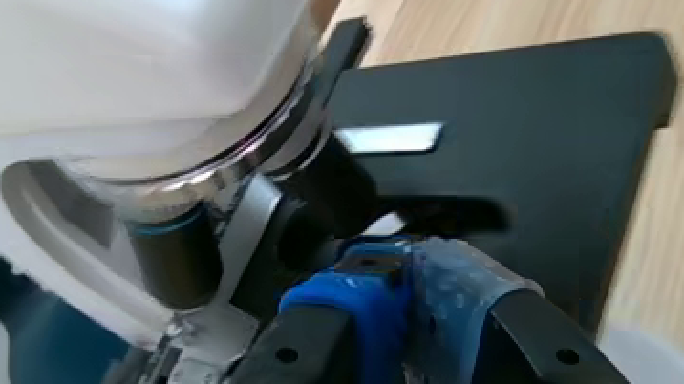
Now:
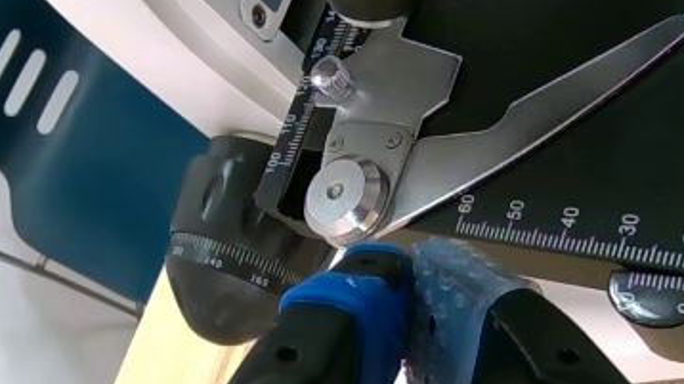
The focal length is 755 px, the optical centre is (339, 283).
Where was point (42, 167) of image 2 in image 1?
[38, 325]
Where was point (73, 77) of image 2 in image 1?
hidden
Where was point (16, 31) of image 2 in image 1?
hidden
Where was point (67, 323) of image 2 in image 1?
out of view
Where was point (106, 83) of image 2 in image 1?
hidden
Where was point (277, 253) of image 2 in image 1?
out of view
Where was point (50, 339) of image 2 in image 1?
out of view
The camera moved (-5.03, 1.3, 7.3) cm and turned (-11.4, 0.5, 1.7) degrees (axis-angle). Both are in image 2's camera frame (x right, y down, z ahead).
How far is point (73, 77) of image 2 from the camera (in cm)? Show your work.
Match in image 1: hidden, so can't triangulate
Depth ≈ 115.2 cm
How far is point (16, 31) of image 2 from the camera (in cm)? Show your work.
Match in image 1: hidden, so can't triangulate
Depth ≈ 107.4 cm
